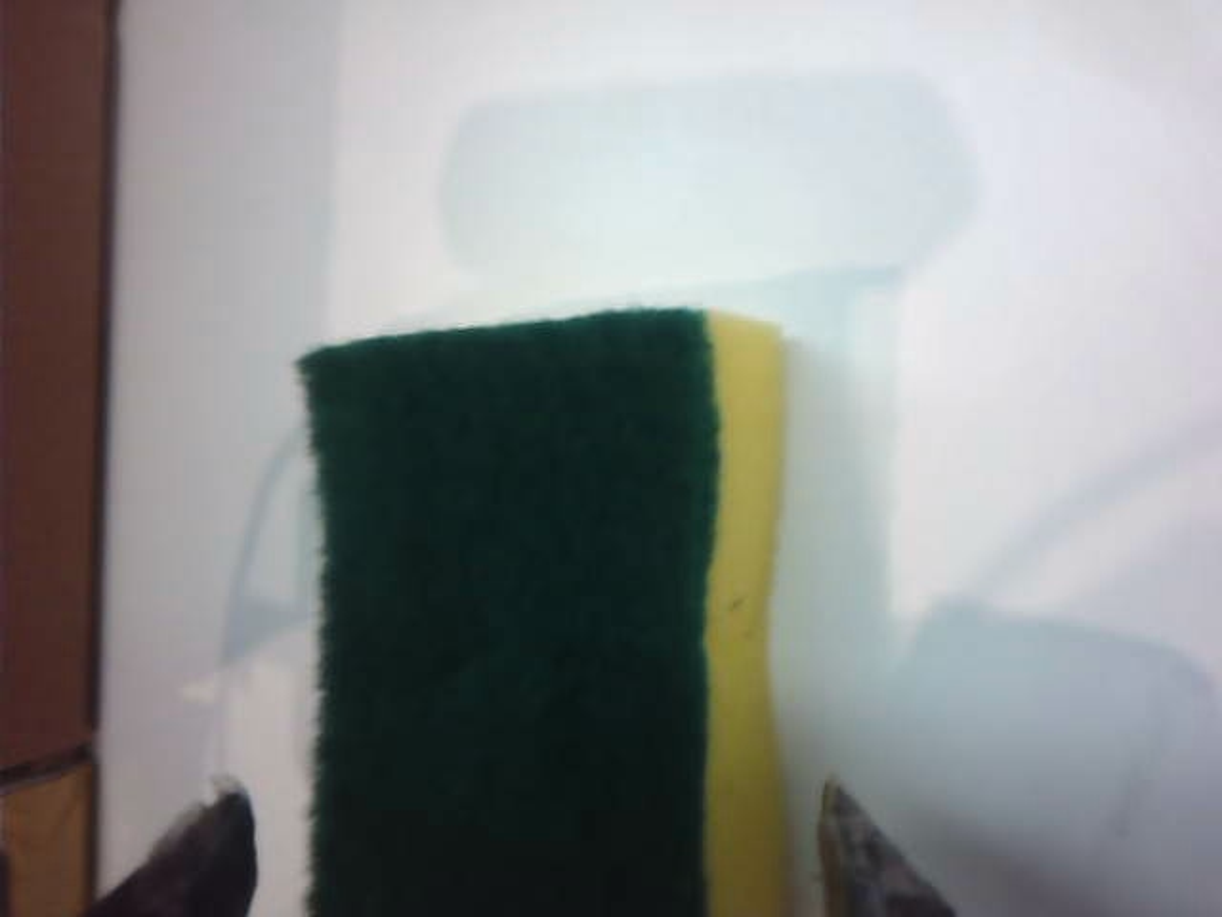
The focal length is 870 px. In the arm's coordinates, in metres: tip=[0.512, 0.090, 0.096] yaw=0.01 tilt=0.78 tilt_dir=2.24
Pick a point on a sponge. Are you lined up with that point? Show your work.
Sponge: at (514, 614)
Where the gripper would land if it went straight down: (626, 752)
Offset right in the picture ≈ -0.018 m
Offset up in the picture ≈ 0.016 m
Picture right, in the arm's axes = (cos(yaw), sin(yaw)) = (cos(0.01), sin(0.01)) = (1.000, 0.010)
Picture up, in the arm's axes = (-sin(yaw), cos(yaw)) = (-0.010, 1.000)
Move = offset right × picture right + offset up × picture up = -0.018 × (1.000, 0.010) + 0.016 × (-0.010, 1.000) = (-0.018, 0.016) m
Target = tip + move = (0.512, 0.090) + (-0.018, 0.016) = (0.494, 0.106) m
Length of the move = √((-0.018)² + 0.016²) = 0.024 m
Lined up (within 0.02 m)? 0.024 ≥ 0.02, so no
